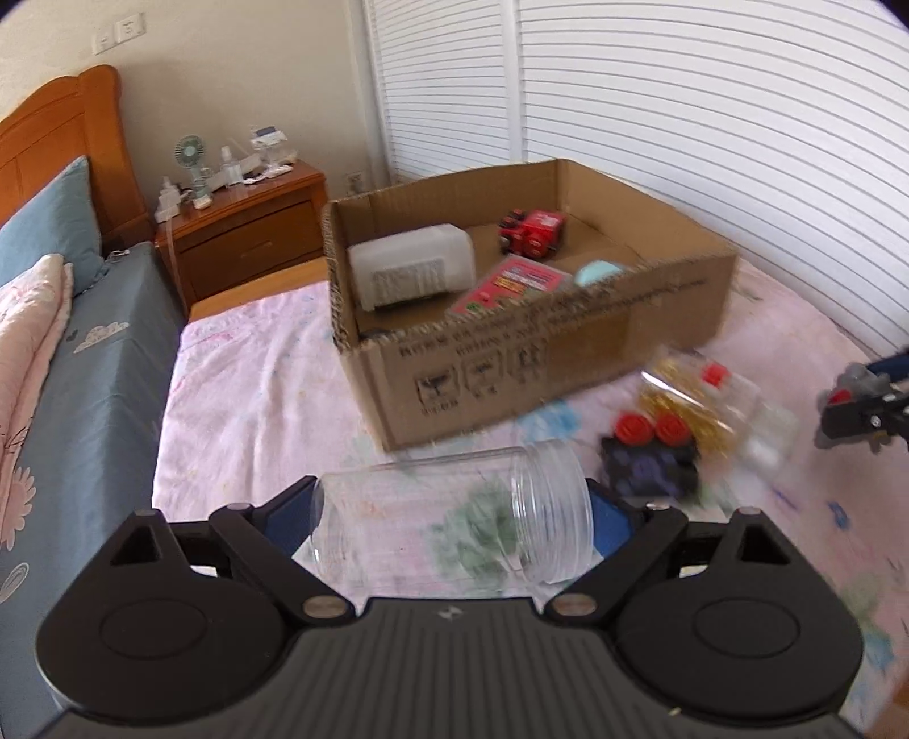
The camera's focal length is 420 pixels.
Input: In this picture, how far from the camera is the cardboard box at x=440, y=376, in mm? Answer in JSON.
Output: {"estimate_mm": 202}
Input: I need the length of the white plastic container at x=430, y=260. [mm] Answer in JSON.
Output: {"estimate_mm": 84}
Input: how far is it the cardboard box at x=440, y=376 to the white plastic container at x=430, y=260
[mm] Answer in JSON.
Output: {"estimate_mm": 110}
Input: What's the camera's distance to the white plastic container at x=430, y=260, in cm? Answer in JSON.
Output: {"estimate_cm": 27.8}
